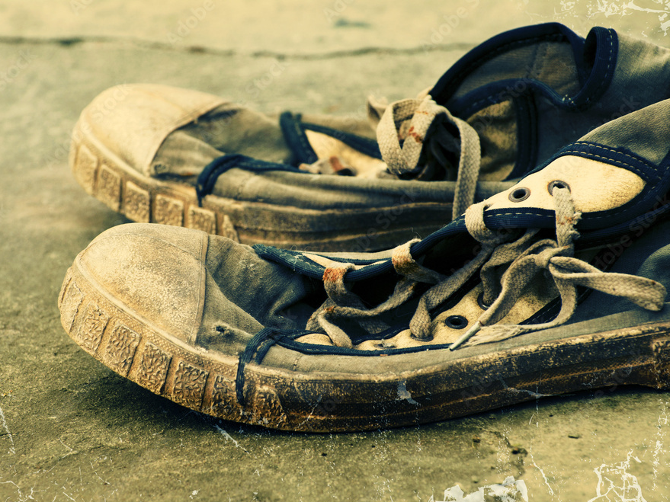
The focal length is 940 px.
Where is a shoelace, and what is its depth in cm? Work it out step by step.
Position in the image: (486, 264)
Edge pixels: (309, 319), (657, 282)
Size in pixels = √((657 − 309)² + (319 − 282)²) = 350 px
Real size ≈ 12.0 cm
Depth = focal length × real size ÷ size in pixels = 940 × 12.0 ÷ 350 = 32.2 cm
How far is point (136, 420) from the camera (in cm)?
32.9
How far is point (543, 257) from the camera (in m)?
0.315
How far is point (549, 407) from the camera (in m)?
0.313
